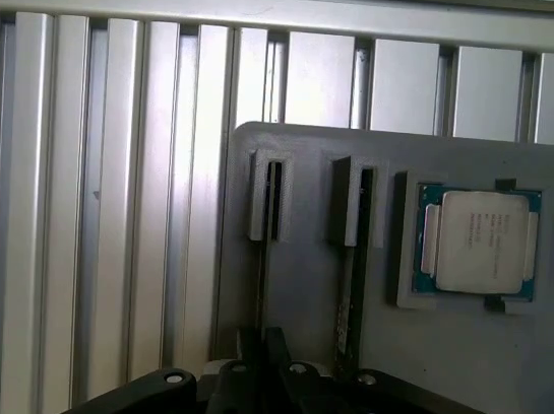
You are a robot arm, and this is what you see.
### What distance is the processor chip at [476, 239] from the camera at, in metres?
0.163 m

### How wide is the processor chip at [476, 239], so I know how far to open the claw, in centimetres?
5.1 cm

